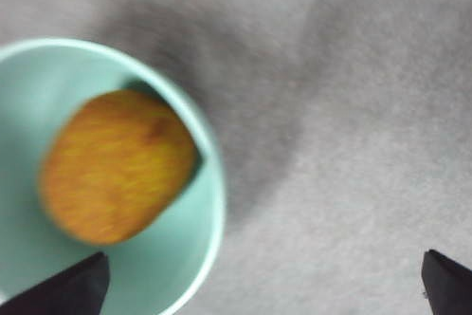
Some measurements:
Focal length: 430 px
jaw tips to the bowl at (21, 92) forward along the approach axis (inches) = 2.8
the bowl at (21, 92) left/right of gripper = left
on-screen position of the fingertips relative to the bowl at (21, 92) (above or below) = below
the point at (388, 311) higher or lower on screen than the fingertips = lower
